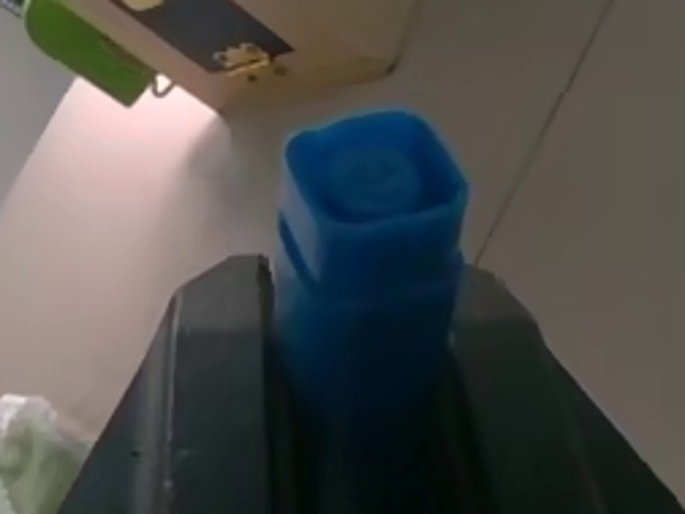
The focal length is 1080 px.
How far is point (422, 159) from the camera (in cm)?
6.7
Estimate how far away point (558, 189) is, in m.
0.30
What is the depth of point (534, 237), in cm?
29.3
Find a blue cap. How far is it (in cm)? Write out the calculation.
Position in the image: (373, 208)
Endpoints: (362, 418), (376, 111)
Size in pixels = √((376 − 362)² + (418 − 111)²) = 307 px
True size ≈ 2.0 cm
Distance from the camera = focal length × true size / size in pixels = 1080 × 2.0 / 307 = 7.0 cm
